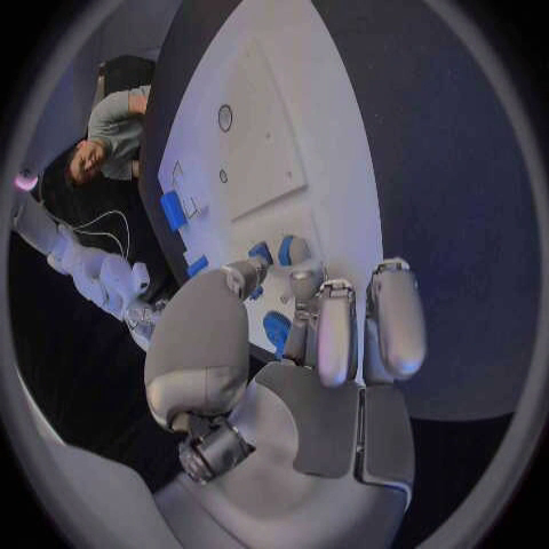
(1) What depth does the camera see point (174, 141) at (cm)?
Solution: That's 18.9 cm.
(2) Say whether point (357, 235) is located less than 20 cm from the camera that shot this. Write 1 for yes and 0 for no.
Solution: 1
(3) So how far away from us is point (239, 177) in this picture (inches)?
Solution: The depth is 5.6 in.
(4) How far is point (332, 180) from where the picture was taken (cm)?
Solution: Looks like 10.2 cm.
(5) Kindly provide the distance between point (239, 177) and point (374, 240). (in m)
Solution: 0.131 m or so.
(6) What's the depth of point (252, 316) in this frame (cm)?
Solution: Close to 28.2 cm.
